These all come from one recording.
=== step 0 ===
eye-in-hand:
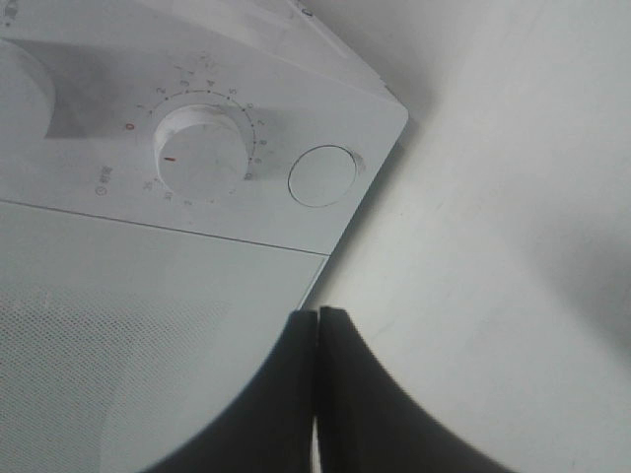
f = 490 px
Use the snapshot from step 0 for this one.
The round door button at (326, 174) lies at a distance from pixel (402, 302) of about 7.1 centimetres.
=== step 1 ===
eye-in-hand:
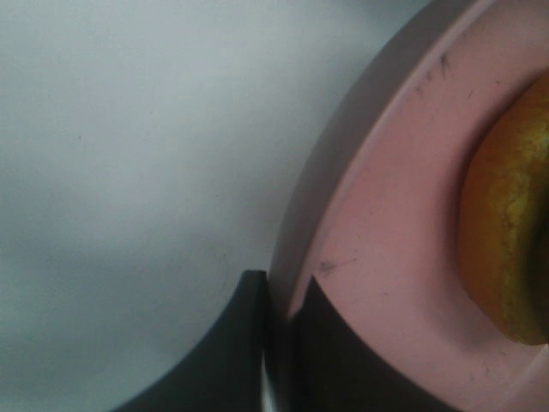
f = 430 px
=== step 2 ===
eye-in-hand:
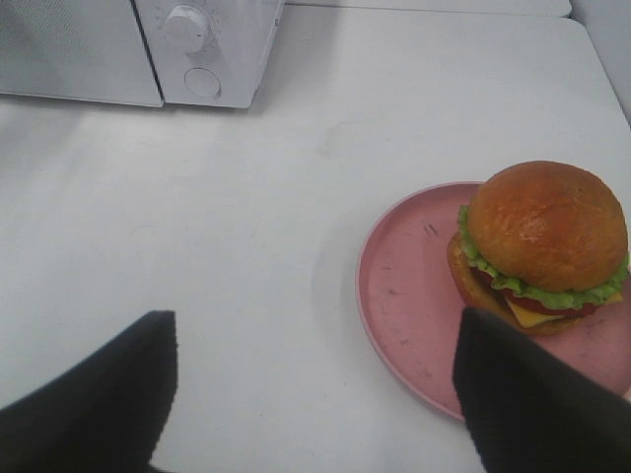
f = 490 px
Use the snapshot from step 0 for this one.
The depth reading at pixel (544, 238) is 17.7 centimetres.
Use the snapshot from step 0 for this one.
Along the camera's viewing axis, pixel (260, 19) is 24.9 centimetres out.
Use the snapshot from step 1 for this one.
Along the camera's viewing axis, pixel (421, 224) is 13.0 centimetres out.
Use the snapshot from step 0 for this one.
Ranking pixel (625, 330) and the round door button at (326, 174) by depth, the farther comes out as the round door button at (326, 174).
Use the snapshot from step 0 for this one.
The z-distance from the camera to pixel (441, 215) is 22.6 centimetres.
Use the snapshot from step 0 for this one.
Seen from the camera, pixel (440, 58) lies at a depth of 25.0 centimetres.
